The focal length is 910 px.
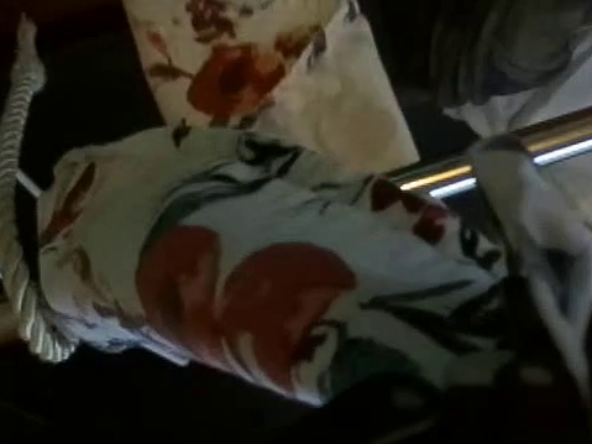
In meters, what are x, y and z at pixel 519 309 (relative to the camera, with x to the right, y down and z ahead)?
(0.037, 0.014, 0.146)

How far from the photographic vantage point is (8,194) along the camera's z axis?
0.423 meters

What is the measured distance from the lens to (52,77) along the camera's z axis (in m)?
0.811

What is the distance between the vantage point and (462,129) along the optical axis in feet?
2.957

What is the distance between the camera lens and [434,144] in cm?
90.4

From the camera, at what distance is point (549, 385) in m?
0.123

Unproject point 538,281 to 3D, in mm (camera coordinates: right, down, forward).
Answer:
(40, 10, 147)

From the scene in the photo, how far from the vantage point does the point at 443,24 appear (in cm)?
62.3

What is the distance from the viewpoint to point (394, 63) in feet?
2.157

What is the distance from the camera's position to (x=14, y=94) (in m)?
0.555

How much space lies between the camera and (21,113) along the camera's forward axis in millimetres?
529
